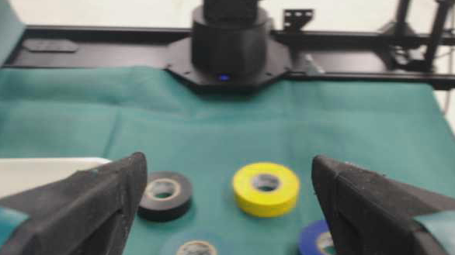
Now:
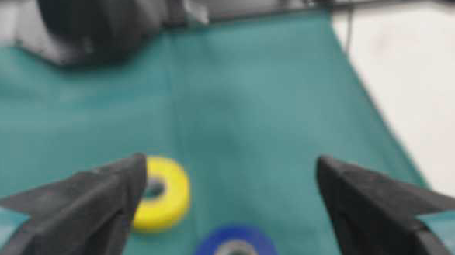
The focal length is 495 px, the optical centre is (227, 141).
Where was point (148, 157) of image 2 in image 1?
[264, 164]
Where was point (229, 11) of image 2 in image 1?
[341, 71]
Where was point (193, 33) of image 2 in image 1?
[310, 84]
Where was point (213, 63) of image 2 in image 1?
[324, 106]
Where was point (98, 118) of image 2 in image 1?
[224, 130]
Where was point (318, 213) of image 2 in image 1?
hidden
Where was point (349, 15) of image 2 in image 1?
[449, 88]
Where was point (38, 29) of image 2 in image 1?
[184, 61]
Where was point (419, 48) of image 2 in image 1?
out of view
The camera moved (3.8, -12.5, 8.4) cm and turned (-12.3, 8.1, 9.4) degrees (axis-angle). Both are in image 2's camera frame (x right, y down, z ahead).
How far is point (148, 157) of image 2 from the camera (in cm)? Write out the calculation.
Same point in image 1: (264, 164)
Lens distortion: small
With the camera's turn undone = (264, 164) rotated by (12.3, -8.1, -9.4) degrees = (188, 57)
Shift in y = 57 - 157 = -100 px
Pixels from centre = 57 - 141 = -84 px
Depth = (focal length × move down - pixels from centre × move ahead) / shift = (495 × (-12.5) - (-84) × 8.4) / (-100) = (-6187.5 - (-705.6)) / (-100) = -5481.9 / (-100) = 54.8 cm
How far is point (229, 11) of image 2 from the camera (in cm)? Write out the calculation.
Same point in image 1: (341, 71)
Lens distortion: small
With the camera's turn undone = (341, 71) rotated by (12.3, -8.1, -9.4) degrees = (251, -53)
Shift in y = -53 - 11 = -64 px
Pixels from centre = -53 - 141 = -194 px
Depth = (focal length × move down - pixels from centre × move ahead) / shift = (495 × (-12.5) - (-194) × 8.4) / (-64) = (-6187.5 - (-1629.6)) / (-64) = -4557.9 / (-64) = 71.2 cm
